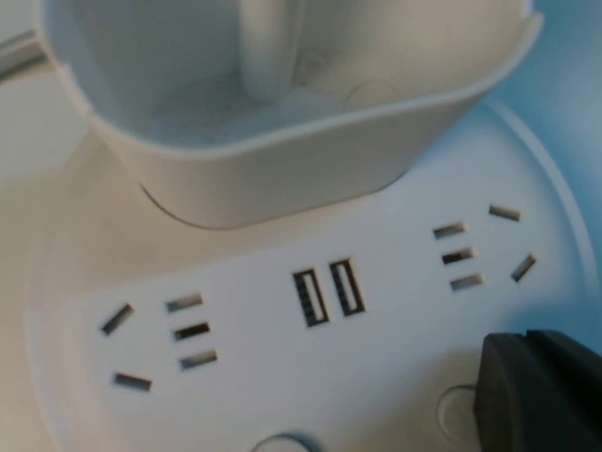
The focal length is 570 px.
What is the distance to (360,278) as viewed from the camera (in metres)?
0.126

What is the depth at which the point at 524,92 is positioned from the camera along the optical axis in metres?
0.164

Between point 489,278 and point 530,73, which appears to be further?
point 530,73

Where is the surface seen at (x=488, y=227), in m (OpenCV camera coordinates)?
(0.043, 0.000, 0.131)

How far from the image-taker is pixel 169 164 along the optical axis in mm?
79

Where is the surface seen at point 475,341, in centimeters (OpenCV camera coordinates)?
(3.9, 2.6, 12.6)

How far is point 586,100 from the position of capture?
6.51 inches

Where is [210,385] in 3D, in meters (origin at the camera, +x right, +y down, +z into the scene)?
(-0.019, 0.034, 0.120)

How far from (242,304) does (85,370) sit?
0.116 ft

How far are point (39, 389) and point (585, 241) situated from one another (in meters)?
0.130

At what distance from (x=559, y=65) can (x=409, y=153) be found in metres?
0.089

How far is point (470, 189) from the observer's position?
13.2 centimetres

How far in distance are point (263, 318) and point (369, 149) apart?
0.049 meters

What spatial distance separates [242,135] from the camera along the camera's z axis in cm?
13.1

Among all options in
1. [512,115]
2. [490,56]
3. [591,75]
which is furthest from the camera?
[591,75]

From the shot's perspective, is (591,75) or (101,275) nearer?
(101,275)

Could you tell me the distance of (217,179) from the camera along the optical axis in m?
0.086

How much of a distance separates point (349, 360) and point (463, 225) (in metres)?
0.041

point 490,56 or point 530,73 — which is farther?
point 530,73

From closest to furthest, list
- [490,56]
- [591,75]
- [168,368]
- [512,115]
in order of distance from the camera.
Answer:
[490,56] < [168,368] < [512,115] < [591,75]

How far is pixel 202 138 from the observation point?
129 mm

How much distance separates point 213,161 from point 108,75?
0.037 meters

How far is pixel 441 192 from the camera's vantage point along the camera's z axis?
13.1 centimetres
